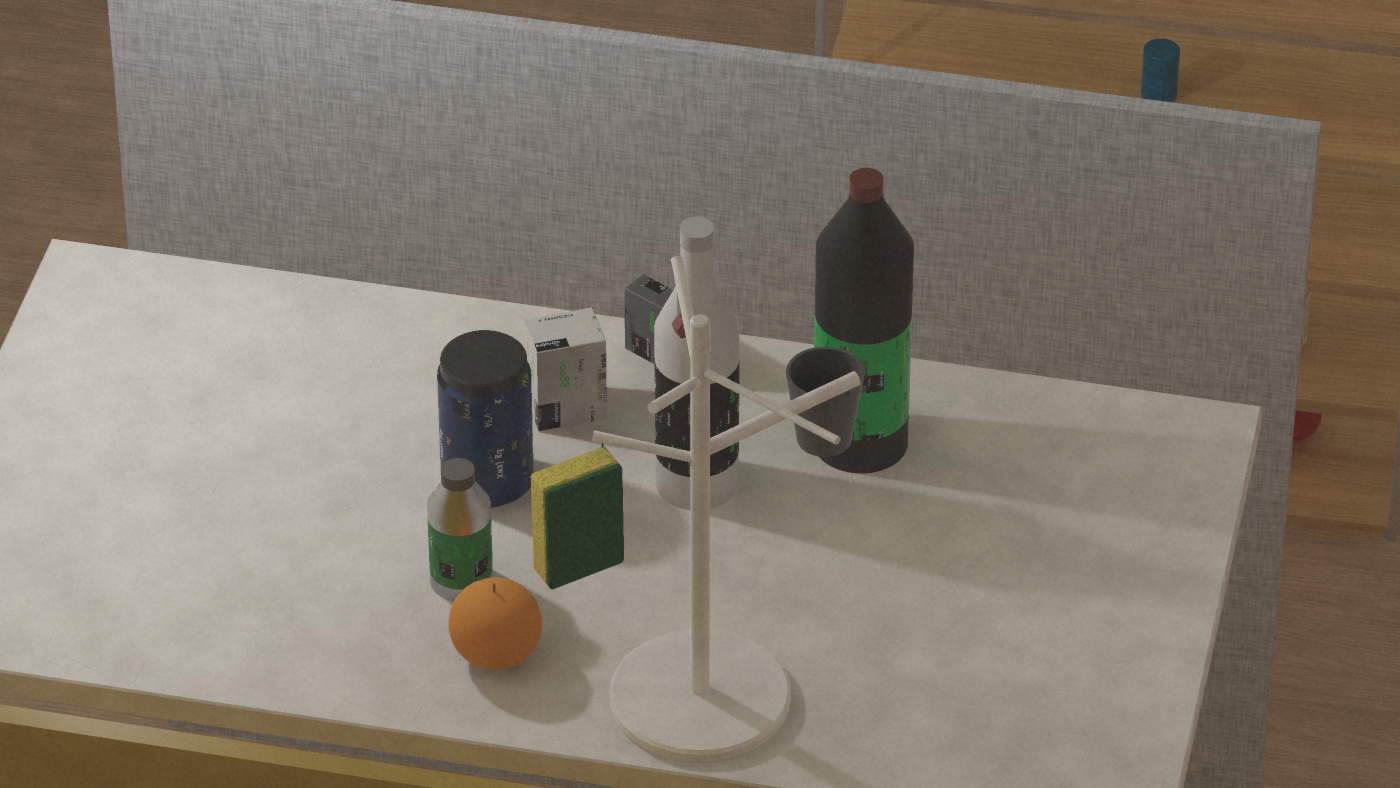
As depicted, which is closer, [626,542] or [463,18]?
[626,542]

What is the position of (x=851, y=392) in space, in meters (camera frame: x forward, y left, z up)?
(4.988, -0.129, 0.001)

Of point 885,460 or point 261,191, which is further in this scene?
point 261,191

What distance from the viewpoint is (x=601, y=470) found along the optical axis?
4.93 metres

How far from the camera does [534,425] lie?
17.730ft

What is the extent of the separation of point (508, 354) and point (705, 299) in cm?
19.6

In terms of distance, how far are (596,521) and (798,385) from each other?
0.22 m

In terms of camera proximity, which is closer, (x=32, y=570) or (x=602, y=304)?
(x=32, y=570)

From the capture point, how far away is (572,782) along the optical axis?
6297mm

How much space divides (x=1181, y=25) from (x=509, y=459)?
2.25m

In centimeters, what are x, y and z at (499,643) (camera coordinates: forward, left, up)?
(511.0, 17.5, -21.8)

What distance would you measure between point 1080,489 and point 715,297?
40.4 centimetres

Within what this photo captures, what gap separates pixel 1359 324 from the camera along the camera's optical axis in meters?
6.59

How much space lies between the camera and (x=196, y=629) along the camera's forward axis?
5.20m

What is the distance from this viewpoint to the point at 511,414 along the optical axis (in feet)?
17.22

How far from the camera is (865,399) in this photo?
208.46 inches

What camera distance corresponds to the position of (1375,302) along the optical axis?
6.62m
